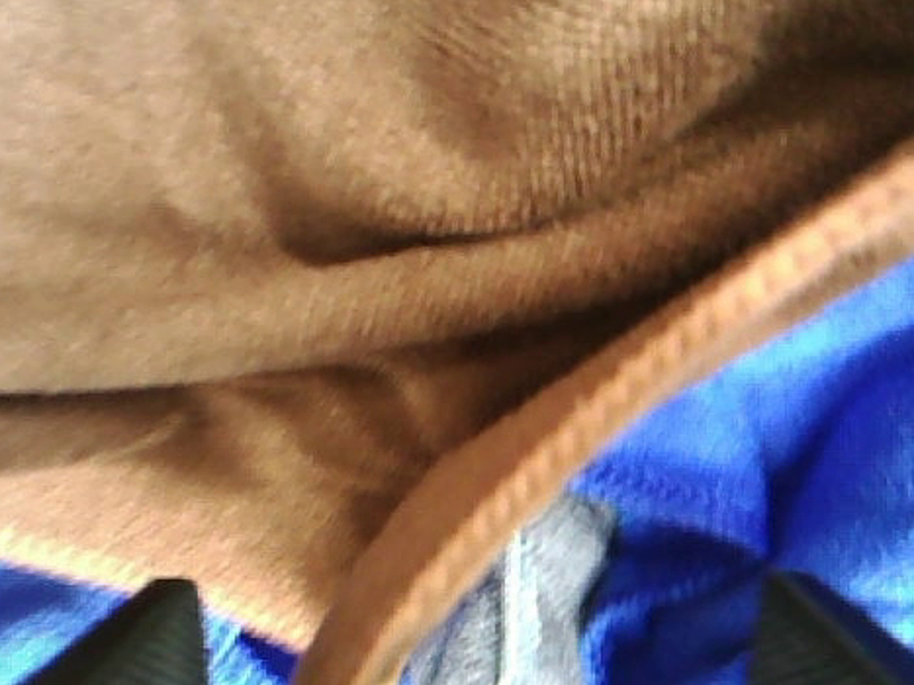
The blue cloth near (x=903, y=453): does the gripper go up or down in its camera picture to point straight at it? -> Move the hand up.
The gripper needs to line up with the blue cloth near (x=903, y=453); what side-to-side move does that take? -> It's 2.3 inches to the right.
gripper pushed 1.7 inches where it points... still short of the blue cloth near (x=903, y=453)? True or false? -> False
